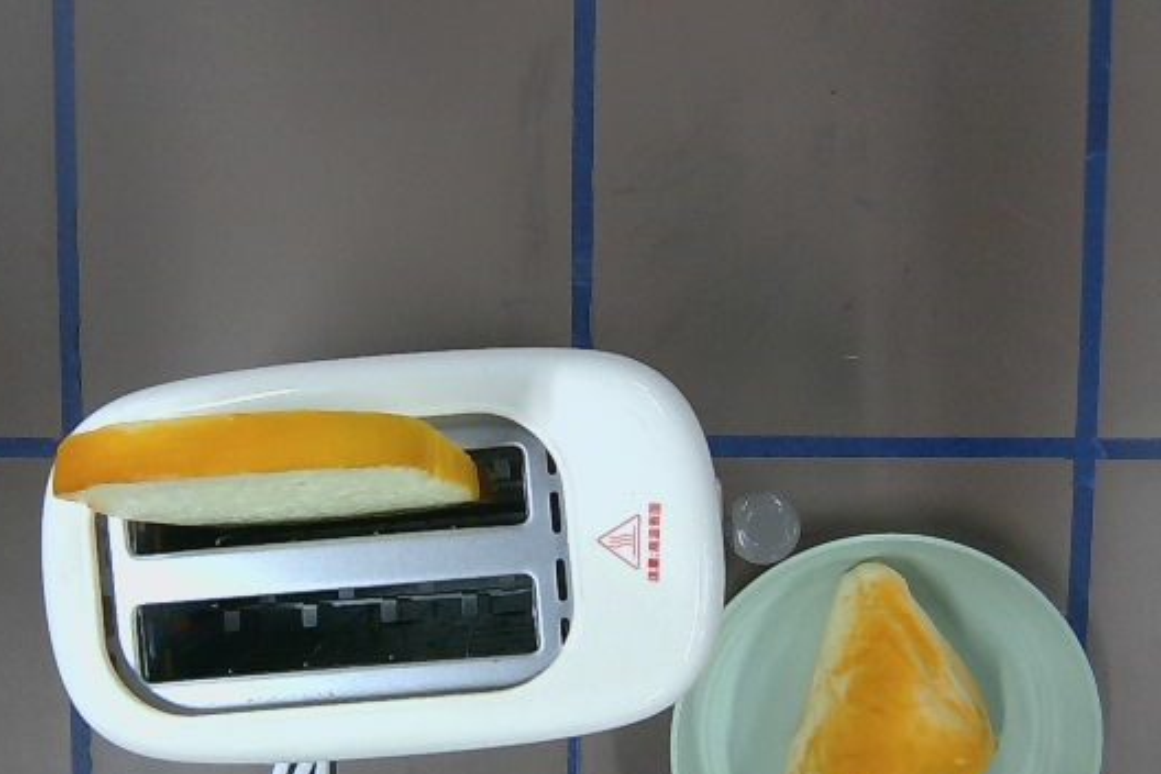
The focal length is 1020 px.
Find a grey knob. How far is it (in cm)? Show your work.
Location: (766, 522)
Edges: (764, 493), (764, 566)
Size in pixels = 566 - 493 = 73 px
Real size ≈ 2.4 cm
Depth = focal length · real size / size in pixels = 1020 · 2.4 / 73 = 33.5 cm
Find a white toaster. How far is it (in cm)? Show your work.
Location: (625, 671)
Edges: (45, 585), (720, 528)
Size in pixels = √((720 - 45)² + (585 - 528)²) = 677 px
Real size ≈ 21.9 cm
Depth = focal length · real size / size in pixels = 1020 · 21.9 / 677 = 33.0 cm
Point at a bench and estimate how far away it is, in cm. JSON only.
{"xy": [335, 148], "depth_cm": 47.8}
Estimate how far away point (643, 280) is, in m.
0.482
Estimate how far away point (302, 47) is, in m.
0.474
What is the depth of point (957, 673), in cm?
46.0
